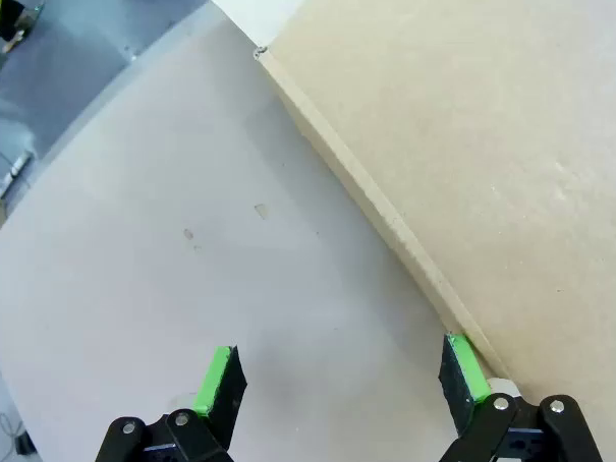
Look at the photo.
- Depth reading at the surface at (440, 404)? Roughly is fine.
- About 22 centimetres
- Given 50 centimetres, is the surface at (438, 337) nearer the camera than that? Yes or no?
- Yes
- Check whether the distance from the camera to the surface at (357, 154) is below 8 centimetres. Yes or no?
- No
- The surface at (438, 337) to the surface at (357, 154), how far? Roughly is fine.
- About 14 centimetres
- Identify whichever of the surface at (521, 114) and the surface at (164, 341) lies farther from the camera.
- The surface at (164, 341)
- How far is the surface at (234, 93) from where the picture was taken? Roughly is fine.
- About 28 centimetres
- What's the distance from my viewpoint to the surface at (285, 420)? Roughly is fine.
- About 23 centimetres
